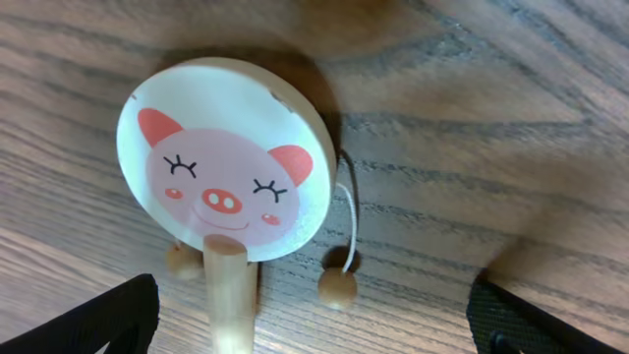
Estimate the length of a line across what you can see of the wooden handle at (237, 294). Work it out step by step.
Real span ~ 1.4 cm
Edges: (207, 294), (256, 294)
Span in pixels = 256 - 207 = 49 px
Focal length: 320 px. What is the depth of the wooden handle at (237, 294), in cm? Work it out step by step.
Distance = focal length * real span / span in pixels = 320 * 1.4 / 49 = 9.1 cm
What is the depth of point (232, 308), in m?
0.10
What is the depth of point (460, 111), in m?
0.07
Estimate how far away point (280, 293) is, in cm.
11.3
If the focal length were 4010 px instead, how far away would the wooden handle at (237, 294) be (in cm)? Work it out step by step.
Distance = focal length * real span / span in pixels = 4010 * 1.4 / 49 = 114.6 cm
